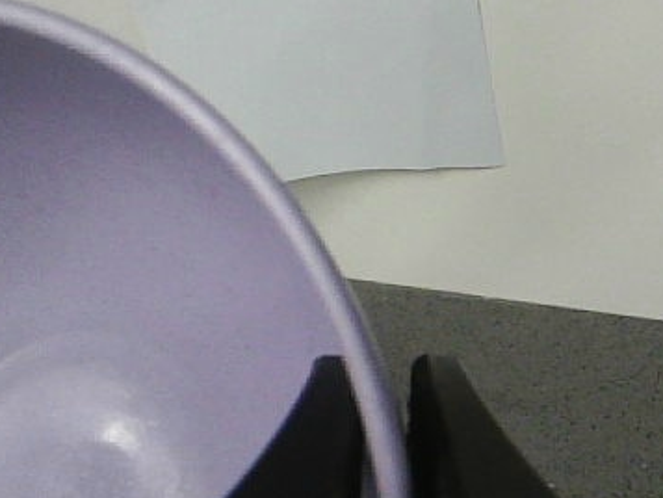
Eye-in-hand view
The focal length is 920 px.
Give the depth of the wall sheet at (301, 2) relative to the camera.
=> 0.557 m.
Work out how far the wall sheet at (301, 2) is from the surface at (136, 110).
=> 0.445 m.
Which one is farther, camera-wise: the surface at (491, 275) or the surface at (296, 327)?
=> The surface at (491, 275).
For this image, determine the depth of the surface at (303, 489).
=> 0.086 m.
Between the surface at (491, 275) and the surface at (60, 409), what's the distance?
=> 0.524 m.
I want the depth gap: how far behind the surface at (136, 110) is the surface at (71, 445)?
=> 0.029 m.
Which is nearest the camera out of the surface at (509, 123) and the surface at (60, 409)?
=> The surface at (60, 409).
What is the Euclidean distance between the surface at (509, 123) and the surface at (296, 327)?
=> 0.449 m.
